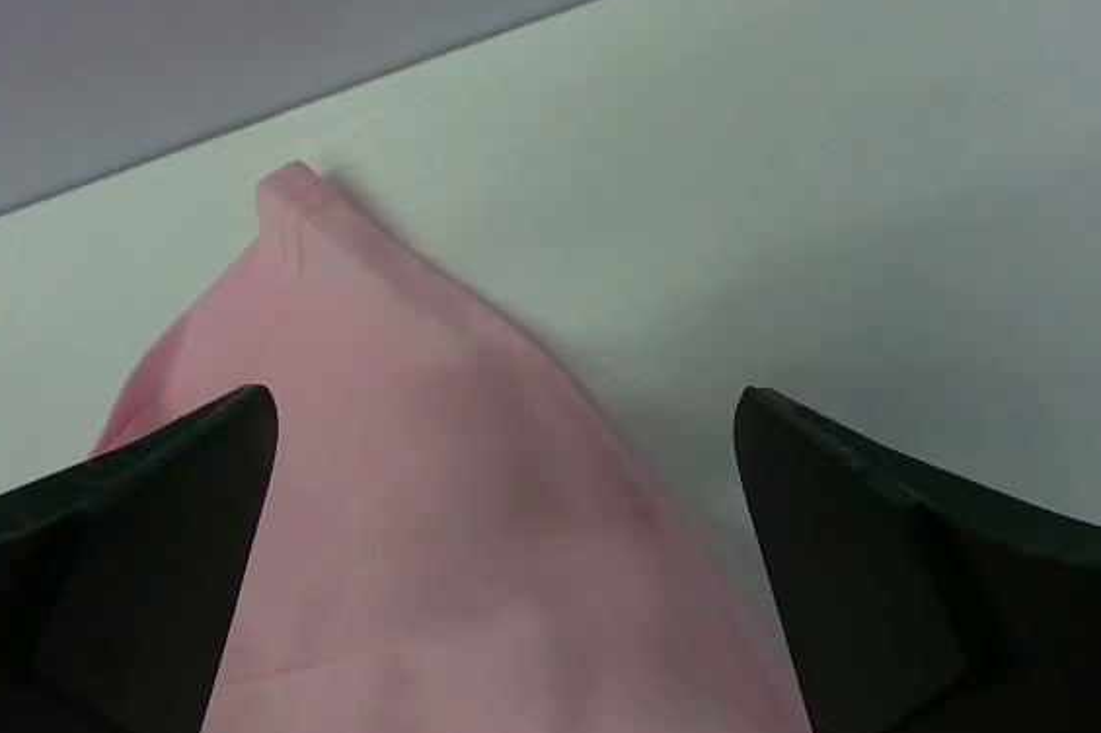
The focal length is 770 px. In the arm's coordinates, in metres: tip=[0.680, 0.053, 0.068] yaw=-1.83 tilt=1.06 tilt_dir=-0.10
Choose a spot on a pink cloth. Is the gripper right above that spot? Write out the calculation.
Pink cloth: at (476, 587)
Where the gripper would land: (546, 396)
Gap right in the image ≈ -0.019 m
Gap up in the image ≈ -0.049 m
Image right, in the arm's axes = (cos(yaw), sin(yaw)) = (cos(-1.83), sin(-1.83)) = (-0.256, -0.967)
Image up, in the arm's axes = (-sin(yaw), cos(yaw)) = (0.967, -0.256)
Move = gap right * image right + gap up * image up = -0.019 * (-0.256, -0.967) + (-0.049) * (0.967, -0.256) = (-0.043, 0.031) m
Goal = tip + move = (0.680, 0.053) + (-0.043, 0.031) = (0.637, 0.084) m
Length of the move = sqrt((-0.043)^2 + 0.031^2) = 0.053 m
Lined up (within 0.02 m)? 0.053 >= 0.02, so no
